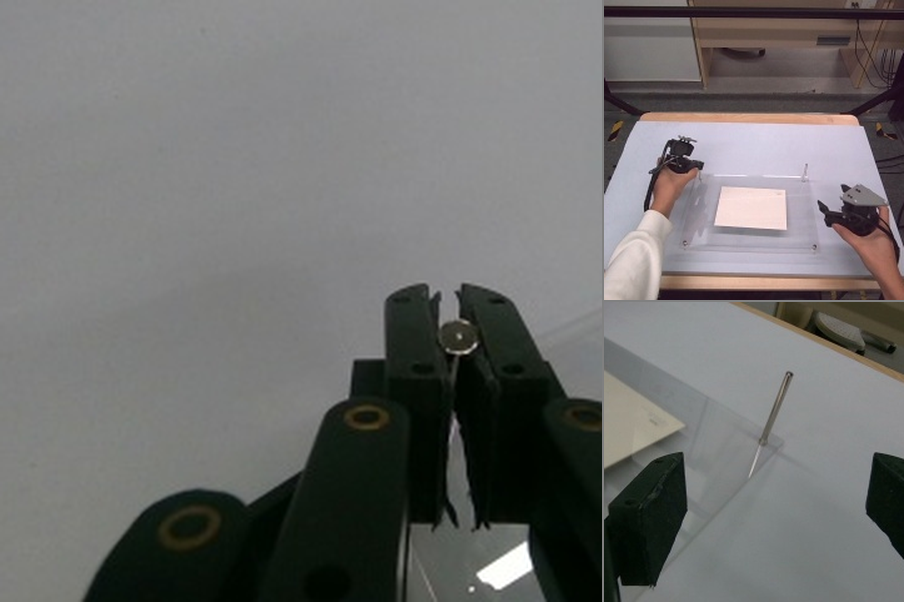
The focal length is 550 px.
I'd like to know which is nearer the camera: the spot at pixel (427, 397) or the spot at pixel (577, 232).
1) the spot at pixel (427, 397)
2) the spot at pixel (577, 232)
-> 1
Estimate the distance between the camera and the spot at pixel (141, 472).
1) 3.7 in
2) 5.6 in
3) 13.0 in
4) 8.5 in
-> 2
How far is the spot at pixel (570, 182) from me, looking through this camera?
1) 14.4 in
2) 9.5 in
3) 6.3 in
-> 3
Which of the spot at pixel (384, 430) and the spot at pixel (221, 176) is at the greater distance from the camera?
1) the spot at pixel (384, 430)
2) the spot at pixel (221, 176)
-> 2
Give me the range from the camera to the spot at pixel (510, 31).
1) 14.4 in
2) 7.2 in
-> 2
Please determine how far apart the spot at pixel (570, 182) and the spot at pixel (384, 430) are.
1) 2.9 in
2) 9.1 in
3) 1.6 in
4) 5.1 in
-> 4
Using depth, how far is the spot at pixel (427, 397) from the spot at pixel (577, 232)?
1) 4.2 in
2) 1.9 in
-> 1
